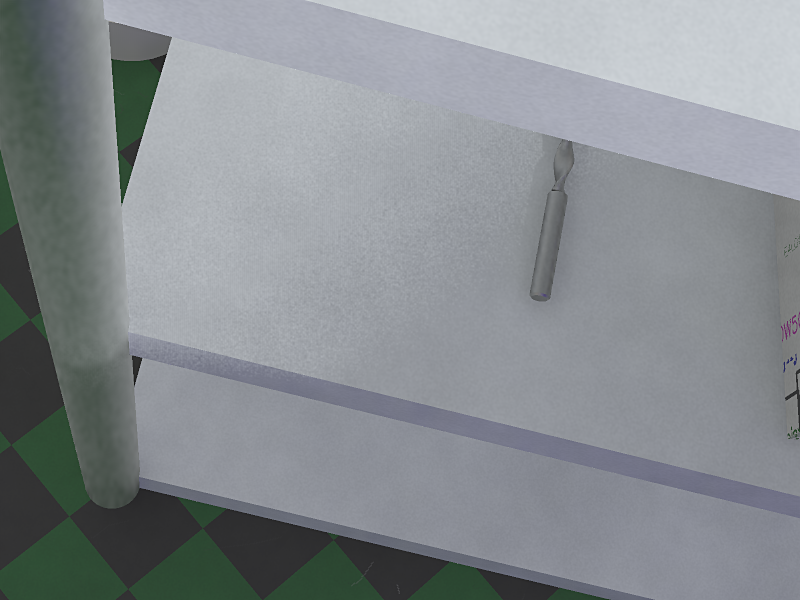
1. What is the depth value of the spot at pixel (x=615, y=76)? A rough figure will do.
I'd estimate 18 cm.
2. Could you work out the distance between the spot at pixel (x=615, y=76) and the spot at pixel (x=230, y=303)? A rough figure will do.
I'd say 16 cm.
3. distance from camera to the spot at pixel (x=630, y=0)? A rough figure will do.
19 cm from the camera.
4. Between the spot at pixel (x=630, y=0) and the spot at pixel (x=693, y=538), how far is it? A rough figure will do.
Best guess: 33 cm.
5. The spot at pixel (x=647, y=593) to the spot at pixel (x=228, y=599), how far? A rough figure will do.
Approximately 14 cm.
6. Between the spot at pixel (x=230, y=303) and the spot at pixel (x=647, y=593), which is at greater depth?
The spot at pixel (x=647, y=593), by depth.
